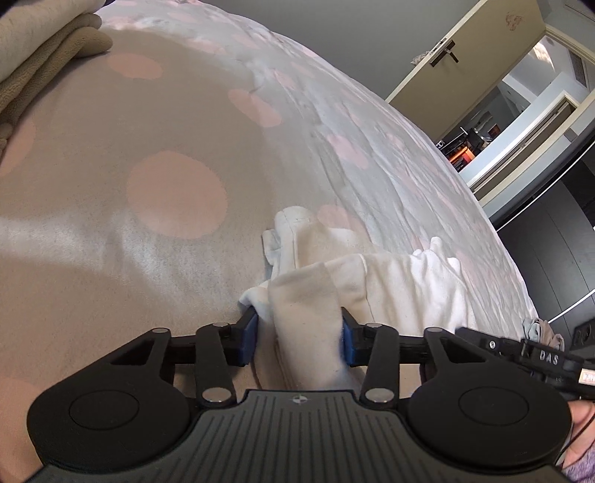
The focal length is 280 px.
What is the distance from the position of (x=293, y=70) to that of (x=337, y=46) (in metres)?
1.239

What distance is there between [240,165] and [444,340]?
0.191 m

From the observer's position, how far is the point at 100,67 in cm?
17.6

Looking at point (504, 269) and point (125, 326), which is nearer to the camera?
point (125, 326)

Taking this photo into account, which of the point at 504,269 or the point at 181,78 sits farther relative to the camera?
the point at 504,269

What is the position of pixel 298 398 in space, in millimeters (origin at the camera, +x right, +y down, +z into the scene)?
(0, 37, 61)

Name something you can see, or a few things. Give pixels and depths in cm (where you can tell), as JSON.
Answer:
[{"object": "white garment", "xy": [405, 285], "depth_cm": 19.3}, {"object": "purple sleeve", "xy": [579, 470]}]

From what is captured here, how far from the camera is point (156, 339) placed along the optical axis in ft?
0.270

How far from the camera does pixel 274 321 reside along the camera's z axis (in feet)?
0.422

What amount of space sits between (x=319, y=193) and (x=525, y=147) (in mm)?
3343

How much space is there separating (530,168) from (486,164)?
139.5 cm

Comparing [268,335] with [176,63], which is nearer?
[268,335]

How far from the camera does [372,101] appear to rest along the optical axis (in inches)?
31.03

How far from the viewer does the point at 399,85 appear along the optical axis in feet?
5.173

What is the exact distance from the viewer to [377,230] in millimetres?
284

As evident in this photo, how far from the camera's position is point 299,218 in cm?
16.7

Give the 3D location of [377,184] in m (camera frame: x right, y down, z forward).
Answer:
(0.107, -0.087, 0.358)

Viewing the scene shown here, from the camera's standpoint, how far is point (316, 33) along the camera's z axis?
127.9 cm
